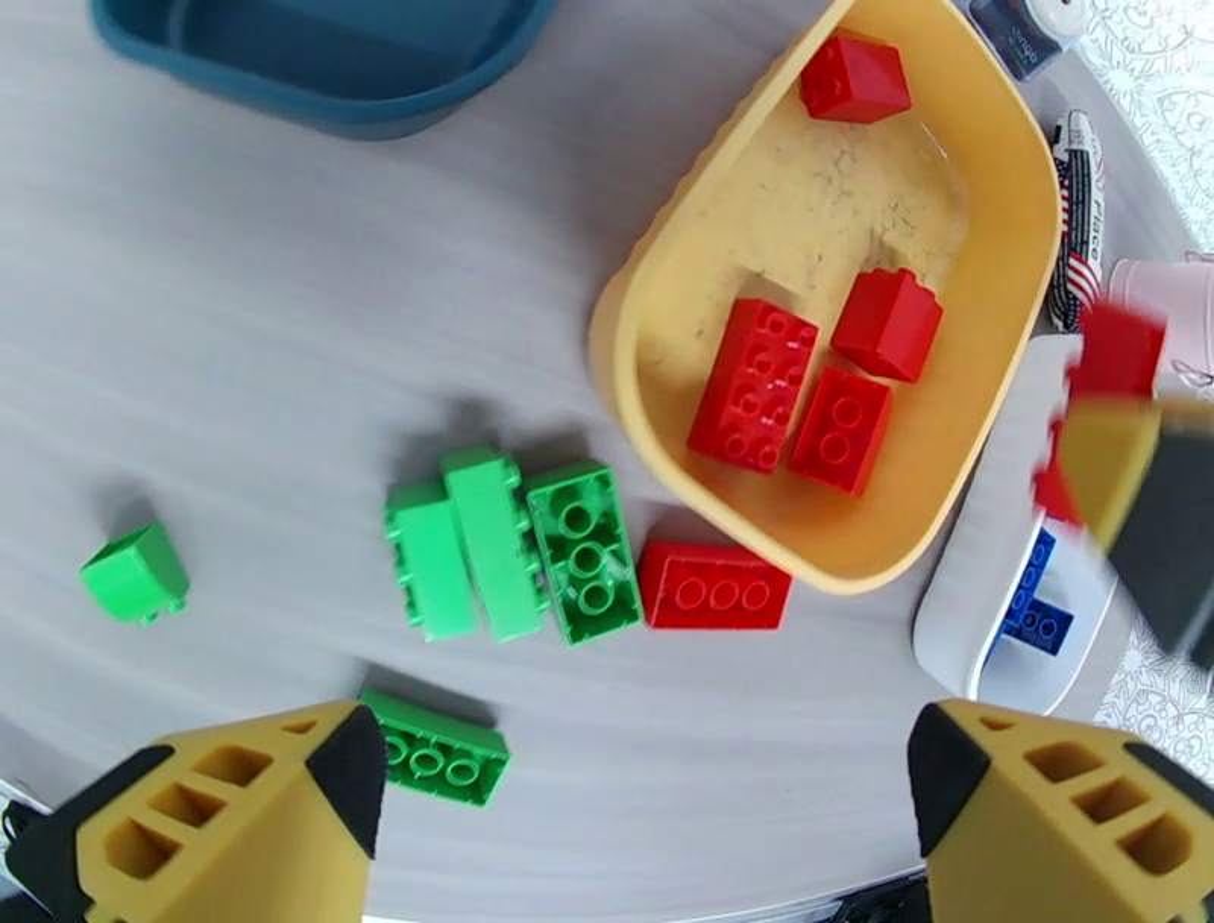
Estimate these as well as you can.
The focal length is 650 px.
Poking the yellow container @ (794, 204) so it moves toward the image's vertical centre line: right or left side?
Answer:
right
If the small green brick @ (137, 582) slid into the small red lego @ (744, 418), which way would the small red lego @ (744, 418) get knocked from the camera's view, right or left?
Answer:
right
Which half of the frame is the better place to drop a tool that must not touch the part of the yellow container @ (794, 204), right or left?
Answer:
left
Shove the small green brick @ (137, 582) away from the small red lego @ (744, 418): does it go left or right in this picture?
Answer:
left
